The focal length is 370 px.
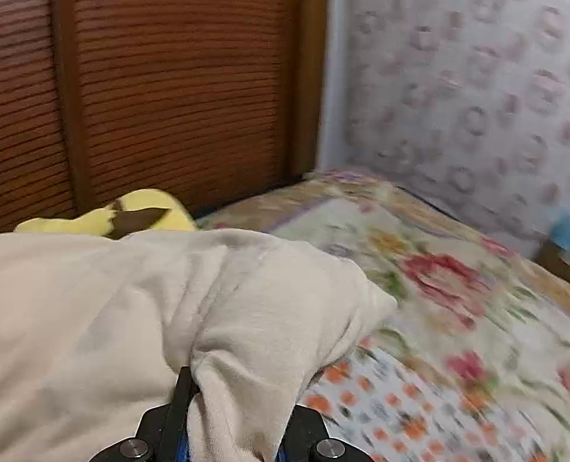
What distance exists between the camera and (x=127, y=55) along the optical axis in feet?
2.643

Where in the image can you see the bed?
[503, 355]

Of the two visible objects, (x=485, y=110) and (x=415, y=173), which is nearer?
(x=485, y=110)

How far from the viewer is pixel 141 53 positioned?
0.833 meters

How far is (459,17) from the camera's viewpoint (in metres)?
1.406

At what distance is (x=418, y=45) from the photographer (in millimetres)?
1588

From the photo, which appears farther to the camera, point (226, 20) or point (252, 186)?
point (252, 186)

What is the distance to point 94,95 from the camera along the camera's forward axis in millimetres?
775

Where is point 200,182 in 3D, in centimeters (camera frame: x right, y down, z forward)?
(-27.0, -16.1, 118.2)

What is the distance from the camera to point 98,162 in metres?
0.856

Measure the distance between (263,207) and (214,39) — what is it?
0.560 m

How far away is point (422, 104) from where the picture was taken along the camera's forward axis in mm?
1688

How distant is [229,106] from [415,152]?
3.412 feet

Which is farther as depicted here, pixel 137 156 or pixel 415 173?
pixel 415 173

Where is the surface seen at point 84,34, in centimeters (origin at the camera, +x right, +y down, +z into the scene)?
(-43.7, -48.0, 68.4)

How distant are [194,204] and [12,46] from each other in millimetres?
752

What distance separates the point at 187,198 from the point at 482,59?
1458 mm

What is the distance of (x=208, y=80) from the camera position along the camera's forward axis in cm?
105.6
